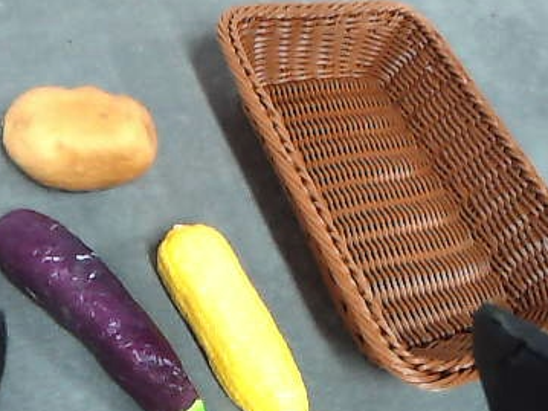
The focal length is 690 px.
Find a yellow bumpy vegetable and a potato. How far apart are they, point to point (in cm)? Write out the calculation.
Yellow bumpy vegetable: pixel (211, 289), depth ≈ 38.2 cm
Potato: pixel (86, 136), depth ≈ 40.0 cm
Gap in the image plane ≈ 11.3 cm
Depth gap = 40.0 − 38.2 = 1.8 cm
Total distance = √(gap in the image plane² + depth gap²) = √(11.3² + 1.8²) = 11.4 cm
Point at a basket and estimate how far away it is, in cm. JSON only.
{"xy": [429, 216], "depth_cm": 50.6}
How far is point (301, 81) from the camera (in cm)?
55.4
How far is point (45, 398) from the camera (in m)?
0.359
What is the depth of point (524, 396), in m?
0.113
